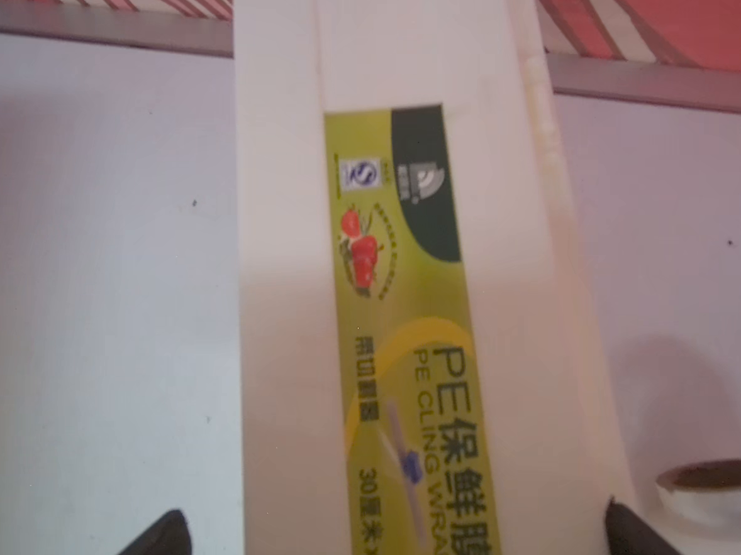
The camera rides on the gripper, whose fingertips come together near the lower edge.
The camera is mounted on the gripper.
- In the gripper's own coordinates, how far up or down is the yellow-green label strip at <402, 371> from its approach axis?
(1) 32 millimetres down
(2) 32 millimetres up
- 2
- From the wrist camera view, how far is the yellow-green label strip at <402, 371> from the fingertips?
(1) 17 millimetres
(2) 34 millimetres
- 2
